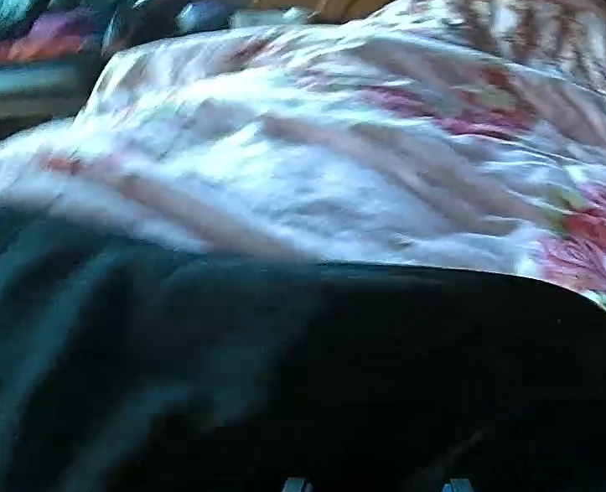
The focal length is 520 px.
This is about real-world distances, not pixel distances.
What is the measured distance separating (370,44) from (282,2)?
132.0cm

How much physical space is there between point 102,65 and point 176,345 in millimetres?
1491

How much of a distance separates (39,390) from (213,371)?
0.156 ft

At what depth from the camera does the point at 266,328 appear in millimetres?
131

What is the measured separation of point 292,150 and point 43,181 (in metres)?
0.155

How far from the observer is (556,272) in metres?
0.275

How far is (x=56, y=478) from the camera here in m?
0.104

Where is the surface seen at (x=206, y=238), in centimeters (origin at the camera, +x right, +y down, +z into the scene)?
(-4.3, -0.4, 22.7)

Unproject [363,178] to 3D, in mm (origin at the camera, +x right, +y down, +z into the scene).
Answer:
(36, -42, 312)

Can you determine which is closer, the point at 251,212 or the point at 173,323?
the point at 173,323

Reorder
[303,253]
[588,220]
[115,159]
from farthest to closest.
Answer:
1. [588,220]
2. [115,159]
3. [303,253]

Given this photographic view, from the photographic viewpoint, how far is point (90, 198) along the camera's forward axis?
0.751 ft

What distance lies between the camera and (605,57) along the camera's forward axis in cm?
107.9

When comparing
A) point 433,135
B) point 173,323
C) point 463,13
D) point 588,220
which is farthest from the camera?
point 463,13

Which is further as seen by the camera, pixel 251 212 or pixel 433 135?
pixel 433 135

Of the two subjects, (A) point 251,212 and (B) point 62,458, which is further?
(A) point 251,212

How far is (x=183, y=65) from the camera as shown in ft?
1.922

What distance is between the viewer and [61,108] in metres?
1.459

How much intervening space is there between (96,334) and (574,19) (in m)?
1.418

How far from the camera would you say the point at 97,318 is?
0.450ft

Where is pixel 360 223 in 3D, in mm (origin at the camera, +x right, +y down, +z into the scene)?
(29, -12, 260)

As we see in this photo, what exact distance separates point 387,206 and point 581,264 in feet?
0.418

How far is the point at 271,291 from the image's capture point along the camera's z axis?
0.459ft
